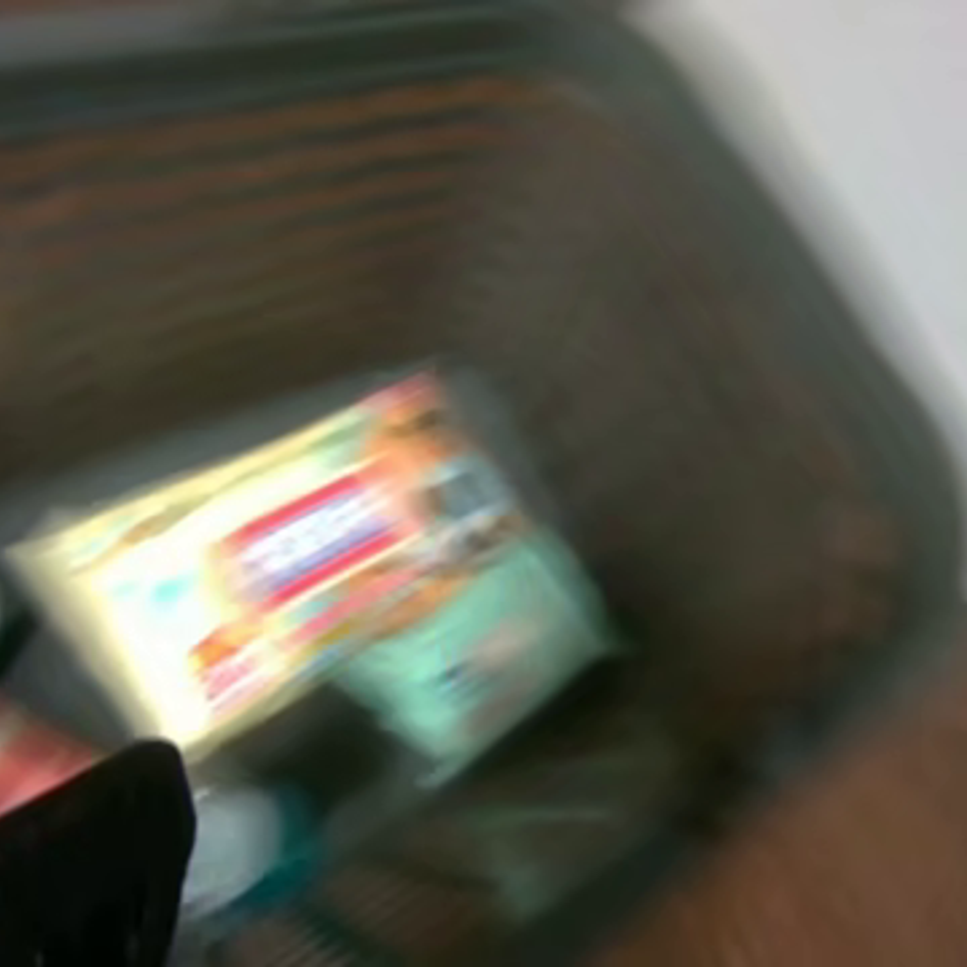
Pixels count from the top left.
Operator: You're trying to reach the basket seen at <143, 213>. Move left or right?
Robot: Hmm, left.
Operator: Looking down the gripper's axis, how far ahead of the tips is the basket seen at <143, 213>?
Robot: 23.8 cm or so.
